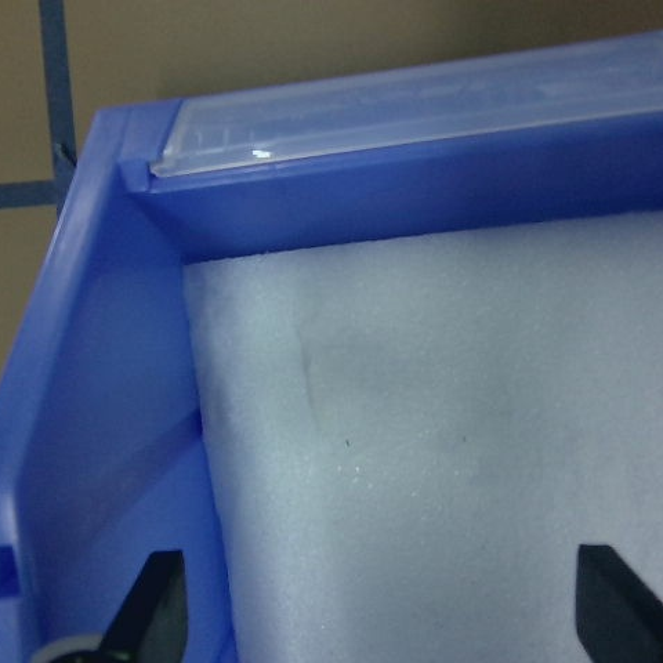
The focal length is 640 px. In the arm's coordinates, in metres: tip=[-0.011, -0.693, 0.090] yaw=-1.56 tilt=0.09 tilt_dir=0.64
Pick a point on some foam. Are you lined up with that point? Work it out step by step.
Foam: pixel (437, 410)
Where the gripper would land: (372, 489)
Offset right in the picture ≈ 0.022 m
Offset up in the picture ≈ 0.027 m
Picture right, in the arm's axes = (cos(yaw), sin(yaw)) = (cos(-1.56), sin(-1.56)) = (0.011, -1.000)
Picture up, in the arm's axes = (-sin(yaw), cos(yaw)) = (1.000, 0.011)
Move = offset right × picture right + offset up × picture up = 0.022 × (0.011, -1.000) + 0.027 × (1.000, 0.011) = (0.027, -0.022) m
New position = tip + move = (-0.011, -0.693) + (0.027, -0.022) = (0.016, -0.715) m
Length of the move = √(0.027² + (-0.022)²) = 0.035 m
Lined up (within 0.02 m)? 0.035 ≥ 0.02, so no
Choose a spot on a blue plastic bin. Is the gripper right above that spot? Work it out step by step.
Blue plastic bin: pixel (87, 479)
Where the gripper would land: (372, 489)
Offset right in the picture ≈ -0.069 m
Offset up in the picture ≈ 0.024 m
Picture right, in the arm's axes = (cos(yaw), sin(yaw)) = (cos(-1.56), sin(-1.56)) = (0.011, -1.000)
Picture up, in the arm's axes = (-sin(yaw), cos(yaw)) = (1.000, 0.011)
Move = offset right × picture right + offset up × picture up = -0.069 × (0.011, -1.000) + 0.024 × (1.000, 0.011) = (0.023, 0.069) m
New position = tip + move = (-0.011, -0.693) + (0.023, 0.069) = (0.012, -0.624) m
Length of the move = √(0.023² + 0.069²) = 0.073 m
Lined up (within 0.02 m)? 0.073 ≥ 0.02, so no
